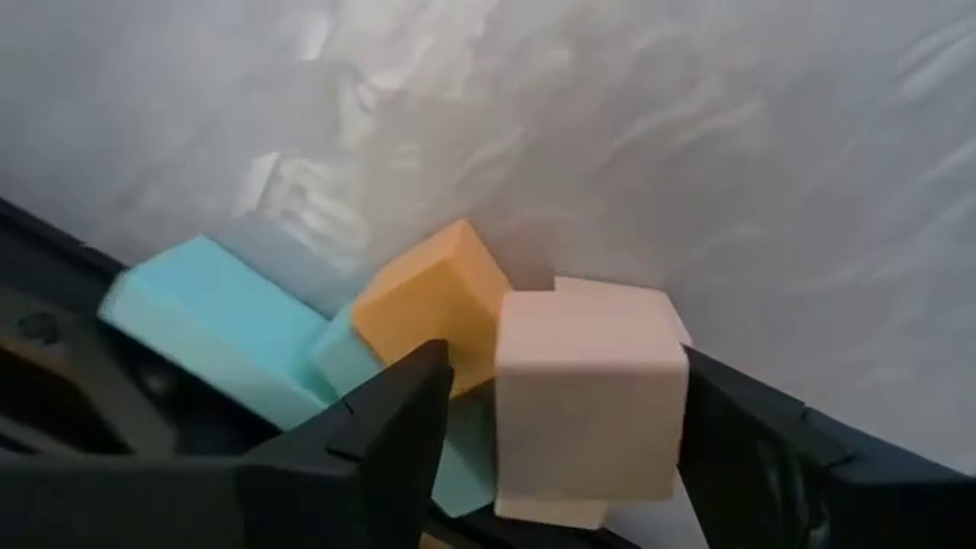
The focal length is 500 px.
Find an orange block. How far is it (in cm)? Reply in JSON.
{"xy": [432, 296], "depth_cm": 10.9}
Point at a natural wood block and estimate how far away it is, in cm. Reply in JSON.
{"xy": [590, 383], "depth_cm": 8.8}
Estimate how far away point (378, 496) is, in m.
0.067
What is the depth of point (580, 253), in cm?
13.8
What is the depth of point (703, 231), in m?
0.134
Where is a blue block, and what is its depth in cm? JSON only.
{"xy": [191, 302], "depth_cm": 12.0}
